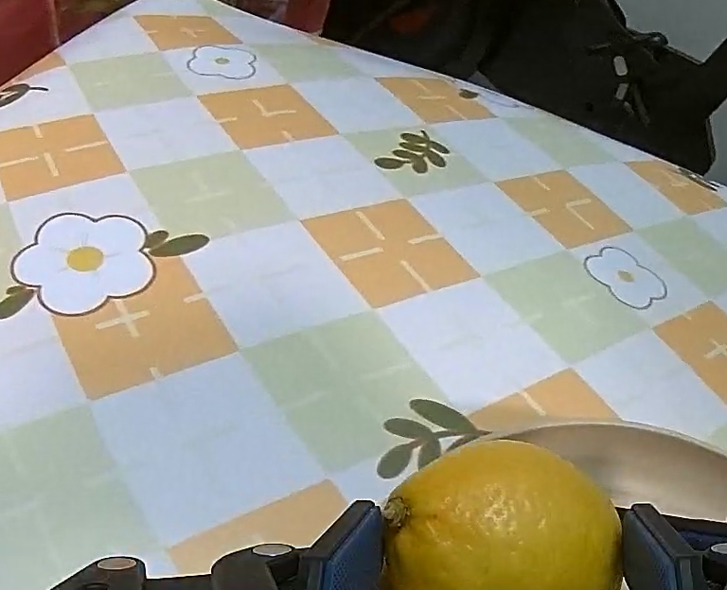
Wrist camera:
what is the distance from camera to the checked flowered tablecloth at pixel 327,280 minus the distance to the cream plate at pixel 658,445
The checked flowered tablecloth at pixel 327,280 sits 6 cm further back.
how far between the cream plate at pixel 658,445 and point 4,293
Around 23 cm.
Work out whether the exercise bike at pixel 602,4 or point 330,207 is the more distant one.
I think the exercise bike at pixel 602,4.
